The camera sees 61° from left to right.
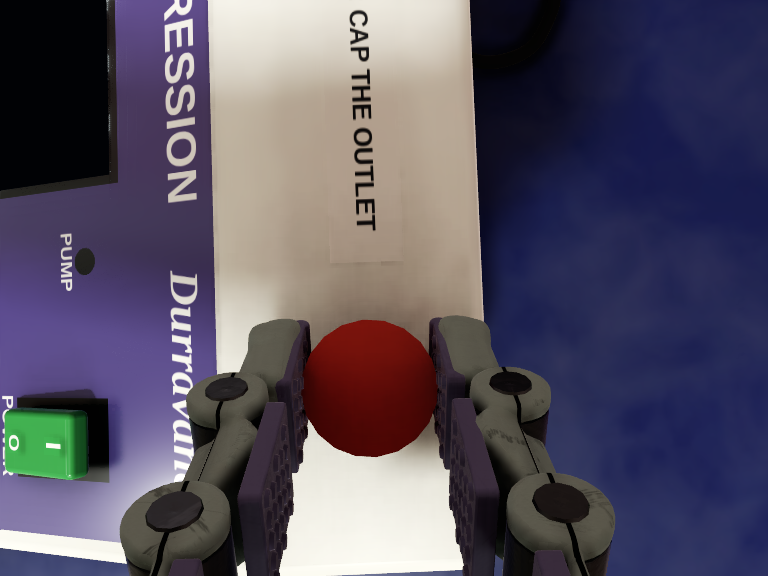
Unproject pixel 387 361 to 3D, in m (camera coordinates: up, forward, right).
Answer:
(-0.016, 0.138, 0.001)

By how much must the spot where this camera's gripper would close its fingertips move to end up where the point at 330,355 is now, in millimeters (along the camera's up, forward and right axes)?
(10, 0, -8)

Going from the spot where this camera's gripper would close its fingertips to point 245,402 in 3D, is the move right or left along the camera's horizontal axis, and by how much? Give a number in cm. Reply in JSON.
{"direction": "left", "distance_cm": 2.2}

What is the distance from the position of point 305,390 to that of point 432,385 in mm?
27

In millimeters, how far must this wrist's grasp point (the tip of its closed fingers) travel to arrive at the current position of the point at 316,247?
55

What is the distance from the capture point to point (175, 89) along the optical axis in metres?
0.185

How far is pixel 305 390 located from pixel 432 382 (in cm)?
2.7

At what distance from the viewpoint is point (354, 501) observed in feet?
0.571

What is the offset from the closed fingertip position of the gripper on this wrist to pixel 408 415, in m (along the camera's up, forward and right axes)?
(-0.003, 0.000, 0.008)

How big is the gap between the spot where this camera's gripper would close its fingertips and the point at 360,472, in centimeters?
4.4

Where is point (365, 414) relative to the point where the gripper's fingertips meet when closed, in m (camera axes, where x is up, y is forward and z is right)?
(-0.002, 0.000, -0.001)

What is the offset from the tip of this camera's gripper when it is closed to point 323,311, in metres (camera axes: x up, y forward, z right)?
(0.018, 0.039, -0.014)

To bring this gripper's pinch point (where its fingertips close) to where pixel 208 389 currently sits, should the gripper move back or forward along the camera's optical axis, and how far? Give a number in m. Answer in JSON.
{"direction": "back", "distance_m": 0.018}

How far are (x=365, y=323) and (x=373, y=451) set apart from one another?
0.027 metres

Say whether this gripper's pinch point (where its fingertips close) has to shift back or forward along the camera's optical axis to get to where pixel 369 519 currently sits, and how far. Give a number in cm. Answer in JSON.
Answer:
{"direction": "forward", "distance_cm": 3.6}

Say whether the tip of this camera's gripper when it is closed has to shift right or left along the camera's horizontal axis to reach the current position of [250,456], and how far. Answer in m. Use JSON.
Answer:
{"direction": "left", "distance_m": 0.019}

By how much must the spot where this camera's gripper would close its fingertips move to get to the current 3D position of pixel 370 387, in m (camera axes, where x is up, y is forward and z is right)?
(0.003, 0.000, 0.000)

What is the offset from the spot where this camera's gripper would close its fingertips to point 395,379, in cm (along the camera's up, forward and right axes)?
(0.5, 0.0, 0.5)

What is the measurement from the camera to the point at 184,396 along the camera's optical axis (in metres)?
0.181

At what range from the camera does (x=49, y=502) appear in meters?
0.197
